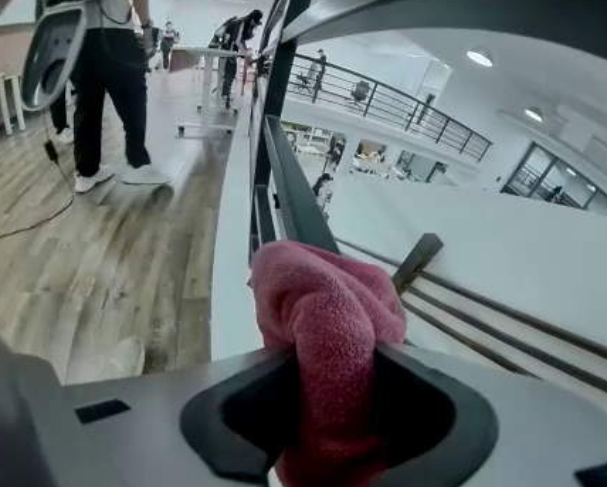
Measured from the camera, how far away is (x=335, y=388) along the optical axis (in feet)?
0.292

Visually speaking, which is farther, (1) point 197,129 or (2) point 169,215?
(1) point 197,129

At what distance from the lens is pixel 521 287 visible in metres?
0.968

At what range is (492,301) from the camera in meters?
1.149

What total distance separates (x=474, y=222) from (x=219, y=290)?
1.743 metres

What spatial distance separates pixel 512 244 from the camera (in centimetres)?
104.7

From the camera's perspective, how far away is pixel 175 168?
1503 millimetres

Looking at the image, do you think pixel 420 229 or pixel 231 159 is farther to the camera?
pixel 420 229

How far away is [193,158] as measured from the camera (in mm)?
1654

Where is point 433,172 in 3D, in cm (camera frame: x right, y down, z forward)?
(586.3, -329.3, 846.7)

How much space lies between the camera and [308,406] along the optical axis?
3.72 inches

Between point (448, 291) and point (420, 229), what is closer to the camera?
point (448, 291)

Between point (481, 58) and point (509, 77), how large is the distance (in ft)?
11.146

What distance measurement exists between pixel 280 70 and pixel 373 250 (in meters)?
2.452

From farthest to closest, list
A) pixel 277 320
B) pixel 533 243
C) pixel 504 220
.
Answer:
pixel 504 220, pixel 533 243, pixel 277 320

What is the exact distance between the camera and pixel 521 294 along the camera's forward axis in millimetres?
964

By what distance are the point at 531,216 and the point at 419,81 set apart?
6.594 meters

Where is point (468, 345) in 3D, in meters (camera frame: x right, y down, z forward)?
(1.250, 0.817, 1.287)

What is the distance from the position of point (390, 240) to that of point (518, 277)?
139.4cm

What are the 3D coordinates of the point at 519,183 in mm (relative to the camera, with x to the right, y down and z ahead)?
(7258, -2052, 4993)

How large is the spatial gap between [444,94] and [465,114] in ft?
4.056

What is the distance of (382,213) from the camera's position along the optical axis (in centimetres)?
247.4

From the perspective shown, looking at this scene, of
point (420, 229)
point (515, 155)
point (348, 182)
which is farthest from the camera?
point (515, 155)
